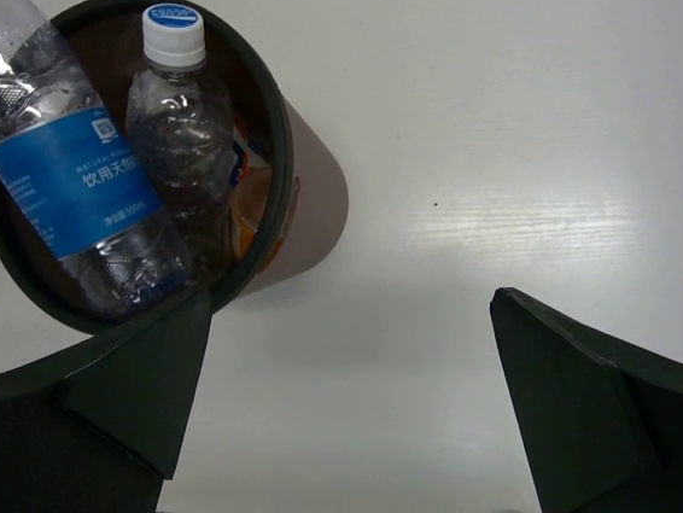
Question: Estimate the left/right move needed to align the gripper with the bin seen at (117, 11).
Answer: left by 13.2 centimeters

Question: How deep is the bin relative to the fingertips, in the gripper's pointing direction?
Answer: 18.8 centimeters

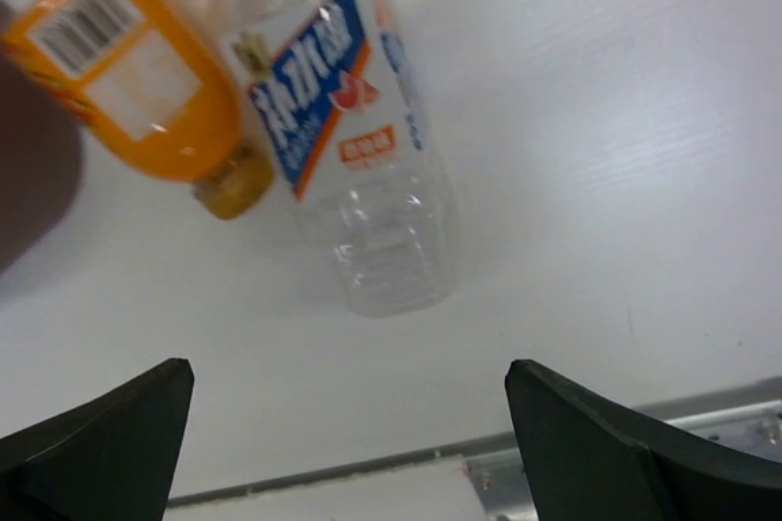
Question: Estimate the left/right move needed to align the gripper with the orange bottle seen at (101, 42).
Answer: left by 9.1 centimeters

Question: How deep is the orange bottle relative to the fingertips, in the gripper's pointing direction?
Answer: 11.7 centimeters

